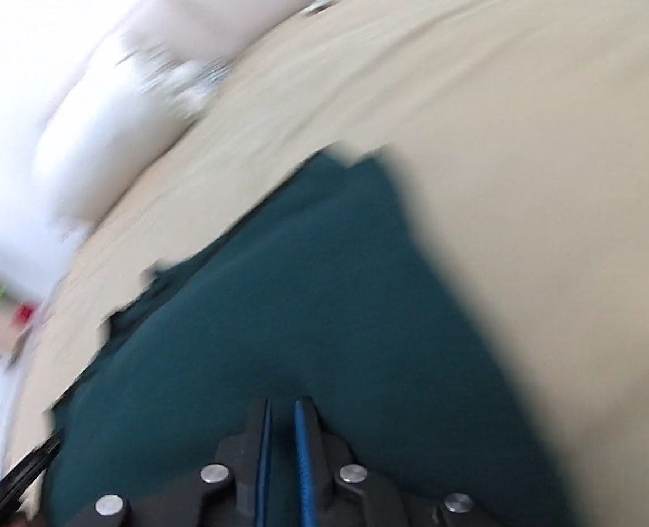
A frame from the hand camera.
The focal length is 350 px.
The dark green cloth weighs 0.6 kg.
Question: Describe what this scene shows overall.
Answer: A dark green cloth lies on a wide beige fabric surface that looks like a bed, with a black gripper with blue-edged fingers at the bottom. Soft white, pillow-like items are at the upper left. The picture is somewhat blurred and tilted.

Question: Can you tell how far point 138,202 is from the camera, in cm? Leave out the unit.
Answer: 70.6

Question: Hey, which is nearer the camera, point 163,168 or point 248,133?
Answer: point 248,133

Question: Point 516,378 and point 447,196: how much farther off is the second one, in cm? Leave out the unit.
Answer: 6.8

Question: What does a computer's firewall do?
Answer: It filters network traffic to block unwanted connections.

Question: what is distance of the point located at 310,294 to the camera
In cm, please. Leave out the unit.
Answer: 16.6

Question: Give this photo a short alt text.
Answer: Robot gripper over green cloth on beige fabric

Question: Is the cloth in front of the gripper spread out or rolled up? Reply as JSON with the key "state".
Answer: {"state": "spread out"}

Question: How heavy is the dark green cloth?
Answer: 0.6 kg

